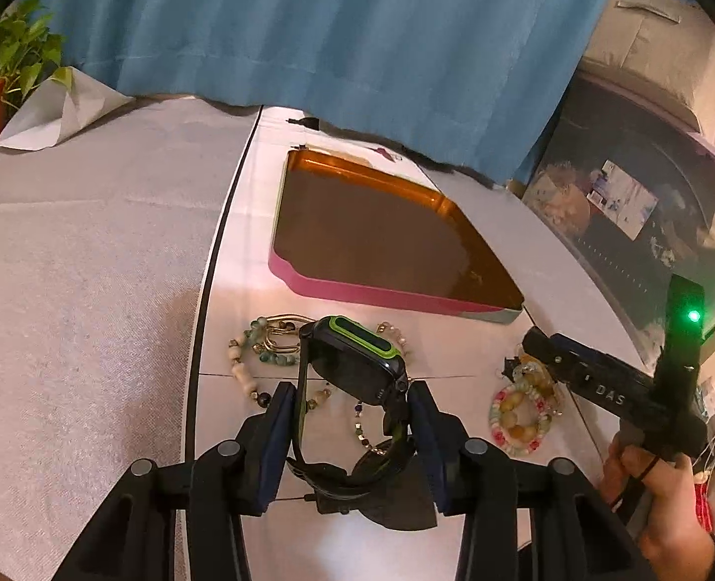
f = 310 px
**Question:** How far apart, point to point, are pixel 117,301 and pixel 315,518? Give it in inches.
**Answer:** 6.8 in

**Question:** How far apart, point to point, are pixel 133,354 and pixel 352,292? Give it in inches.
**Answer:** 5.9 in

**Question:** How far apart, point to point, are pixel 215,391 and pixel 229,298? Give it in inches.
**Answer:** 2.6 in

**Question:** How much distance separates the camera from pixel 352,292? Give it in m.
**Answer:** 0.218 m

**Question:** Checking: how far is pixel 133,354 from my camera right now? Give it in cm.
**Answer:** 13.4 cm

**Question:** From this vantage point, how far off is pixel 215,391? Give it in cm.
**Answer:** 14.1 cm

